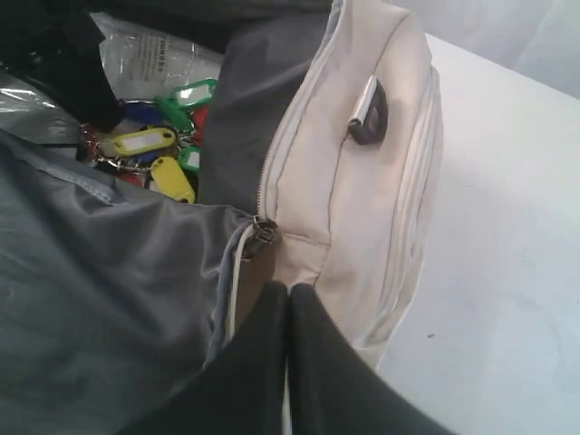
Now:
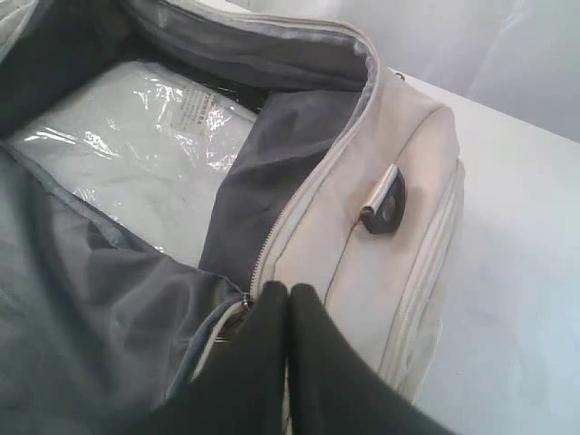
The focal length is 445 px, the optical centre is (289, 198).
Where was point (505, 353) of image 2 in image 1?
[542, 338]
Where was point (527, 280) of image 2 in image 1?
[569, 264]
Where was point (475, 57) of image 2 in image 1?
[525, 25]
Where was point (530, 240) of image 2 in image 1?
[574, 222]
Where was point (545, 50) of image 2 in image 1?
out of view
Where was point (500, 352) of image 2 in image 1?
[537, 335]
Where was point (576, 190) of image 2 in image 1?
out of view
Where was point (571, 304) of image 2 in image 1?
out of view
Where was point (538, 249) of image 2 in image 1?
out of view
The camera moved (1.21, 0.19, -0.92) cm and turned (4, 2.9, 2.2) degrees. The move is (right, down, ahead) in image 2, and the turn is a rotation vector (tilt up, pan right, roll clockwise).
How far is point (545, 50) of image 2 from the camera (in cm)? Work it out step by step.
In image 1: out of view, so can't triangulate
Depth by eye ≈ 66.2 cm
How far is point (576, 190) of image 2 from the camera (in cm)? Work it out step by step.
In image 1: out of view, so can't triangulate
Depth by eye ≈ 58.3 cm
